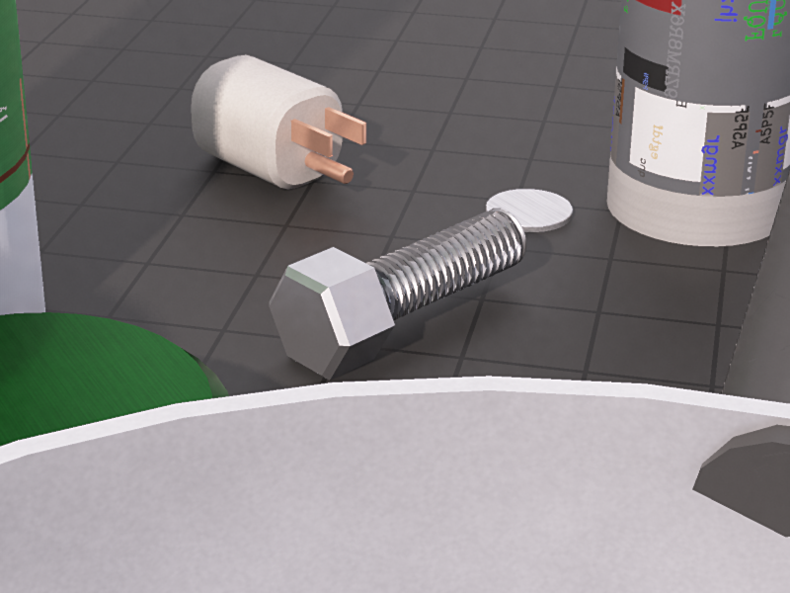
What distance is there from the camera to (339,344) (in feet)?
1.334

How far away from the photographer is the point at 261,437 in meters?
0.193

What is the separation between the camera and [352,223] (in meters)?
0.490

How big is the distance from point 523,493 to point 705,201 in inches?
11.27

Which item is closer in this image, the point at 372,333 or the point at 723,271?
the point at 372,333

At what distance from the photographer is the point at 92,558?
19.1 centimetres

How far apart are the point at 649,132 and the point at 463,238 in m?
0.067

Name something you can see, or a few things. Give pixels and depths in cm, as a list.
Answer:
- charger (272, 123): 49.4 cm

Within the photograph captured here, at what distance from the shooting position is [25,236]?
41.8cm

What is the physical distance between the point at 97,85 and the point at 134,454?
406 mm

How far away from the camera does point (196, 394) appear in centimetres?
34.5

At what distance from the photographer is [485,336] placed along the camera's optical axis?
1.431 feet

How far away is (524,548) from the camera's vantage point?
204mm

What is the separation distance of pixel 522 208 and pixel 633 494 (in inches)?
11.83

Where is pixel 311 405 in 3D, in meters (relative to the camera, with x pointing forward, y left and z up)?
(0.193, 0.009, -0.012)

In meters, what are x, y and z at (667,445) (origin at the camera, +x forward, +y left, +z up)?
(0.195, -0.030, -0.016)

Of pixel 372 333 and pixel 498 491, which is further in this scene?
pixel 372 333
